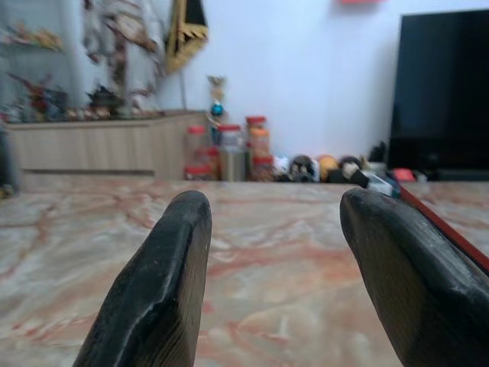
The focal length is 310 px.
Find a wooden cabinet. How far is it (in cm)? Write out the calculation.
Position in the image: (92, 141)
Edges: (15, 155), (183, 144)
Size in pixels = √((183 − 15)² + (155 − 144)²) = 168 px
True size ≈ 57.5 cm
Depth = focal length × true size / size in pixels = 310 × 57.5 / 168 = 106.1 cm
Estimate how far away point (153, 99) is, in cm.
130.6
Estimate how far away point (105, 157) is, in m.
0.992
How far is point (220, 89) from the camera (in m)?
1.403
